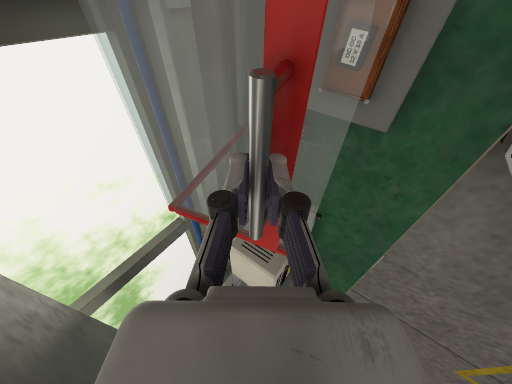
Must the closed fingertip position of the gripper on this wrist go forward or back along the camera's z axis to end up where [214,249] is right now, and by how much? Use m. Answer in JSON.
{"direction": "back", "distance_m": 0.055}

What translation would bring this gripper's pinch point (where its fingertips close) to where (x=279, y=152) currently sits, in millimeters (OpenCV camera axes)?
(17, -22, 22)

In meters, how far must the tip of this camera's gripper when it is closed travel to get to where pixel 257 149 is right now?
0.03

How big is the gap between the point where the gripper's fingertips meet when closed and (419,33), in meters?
0.46

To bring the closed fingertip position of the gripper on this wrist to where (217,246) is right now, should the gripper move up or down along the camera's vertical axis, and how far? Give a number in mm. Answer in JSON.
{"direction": "down", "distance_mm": 29}

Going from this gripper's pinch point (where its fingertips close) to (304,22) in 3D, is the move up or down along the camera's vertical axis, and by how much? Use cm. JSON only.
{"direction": "up", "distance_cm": 7.5}

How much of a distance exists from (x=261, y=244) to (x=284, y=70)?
0.20 meters

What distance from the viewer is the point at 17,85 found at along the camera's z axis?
49.7cm

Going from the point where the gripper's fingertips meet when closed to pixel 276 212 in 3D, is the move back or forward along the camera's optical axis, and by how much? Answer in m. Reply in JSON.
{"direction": "back", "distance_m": 0.022}

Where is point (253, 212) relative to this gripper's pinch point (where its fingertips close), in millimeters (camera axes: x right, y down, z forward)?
(-3, 22, 11)

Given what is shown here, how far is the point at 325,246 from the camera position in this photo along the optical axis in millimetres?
926

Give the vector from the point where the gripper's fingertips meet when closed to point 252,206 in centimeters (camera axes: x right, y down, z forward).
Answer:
(-0.4, 1.8, 0.7)

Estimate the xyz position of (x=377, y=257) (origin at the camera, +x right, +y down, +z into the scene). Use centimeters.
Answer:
(45.7, 24.7, 78.0)

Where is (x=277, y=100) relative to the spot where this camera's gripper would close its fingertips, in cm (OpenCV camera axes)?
(1.2, -5.1, -0.5)

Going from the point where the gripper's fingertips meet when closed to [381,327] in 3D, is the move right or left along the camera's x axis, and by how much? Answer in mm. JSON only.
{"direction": "right", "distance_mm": 29}

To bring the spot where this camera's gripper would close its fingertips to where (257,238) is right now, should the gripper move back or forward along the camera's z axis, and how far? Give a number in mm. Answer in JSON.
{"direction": "forward", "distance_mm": 36}

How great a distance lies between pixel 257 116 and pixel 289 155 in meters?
0.07

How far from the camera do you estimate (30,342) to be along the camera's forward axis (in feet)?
1.05

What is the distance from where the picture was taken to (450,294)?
1.67m

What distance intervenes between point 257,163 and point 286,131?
44 mm
